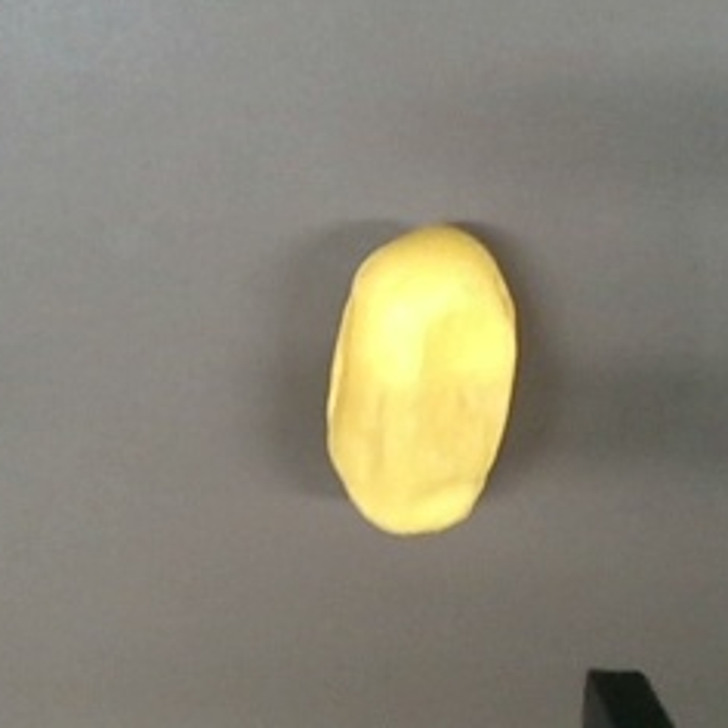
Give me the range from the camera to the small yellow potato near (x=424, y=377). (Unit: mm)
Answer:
~324 millimeters
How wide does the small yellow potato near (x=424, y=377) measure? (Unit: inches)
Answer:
~2.0 inches
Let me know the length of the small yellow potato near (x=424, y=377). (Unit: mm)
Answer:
~90 millimeters
